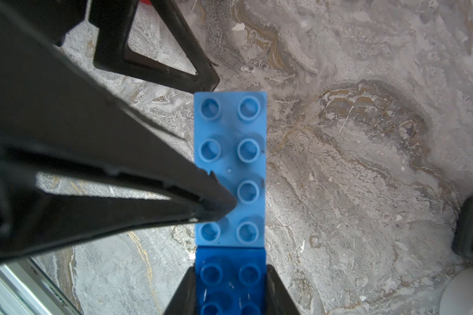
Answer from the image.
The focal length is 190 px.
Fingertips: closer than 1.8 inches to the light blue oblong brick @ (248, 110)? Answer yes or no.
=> no
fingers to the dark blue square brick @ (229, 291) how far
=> 1.1 centimetres
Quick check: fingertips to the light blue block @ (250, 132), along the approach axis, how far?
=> 2.1 centimetres
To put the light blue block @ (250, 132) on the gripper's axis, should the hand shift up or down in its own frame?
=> up
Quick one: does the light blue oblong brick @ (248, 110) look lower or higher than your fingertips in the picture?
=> higher
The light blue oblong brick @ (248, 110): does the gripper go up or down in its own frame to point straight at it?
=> up
